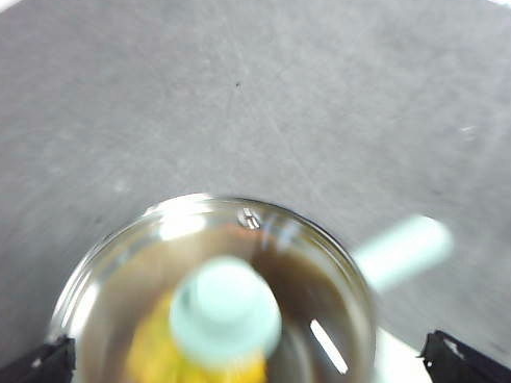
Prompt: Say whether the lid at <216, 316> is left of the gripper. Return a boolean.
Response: true

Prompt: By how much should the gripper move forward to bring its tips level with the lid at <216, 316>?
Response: Approximately 5.9 centimetres.

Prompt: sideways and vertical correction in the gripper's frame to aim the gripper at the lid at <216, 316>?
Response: 1.5 centimetres to the left and 2.5 centimetres down.

